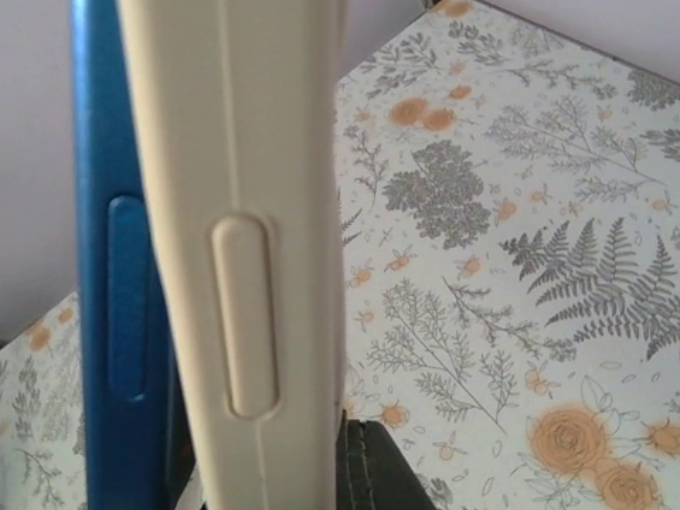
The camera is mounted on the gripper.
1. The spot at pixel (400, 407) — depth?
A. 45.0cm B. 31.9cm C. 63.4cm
A. 45.0cm
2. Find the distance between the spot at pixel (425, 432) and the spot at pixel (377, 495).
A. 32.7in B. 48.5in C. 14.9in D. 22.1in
C. 14.9in
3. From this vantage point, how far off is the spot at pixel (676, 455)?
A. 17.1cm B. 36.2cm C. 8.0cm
B. 36.2cm
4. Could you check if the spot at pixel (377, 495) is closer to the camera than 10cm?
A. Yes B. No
A. Yes
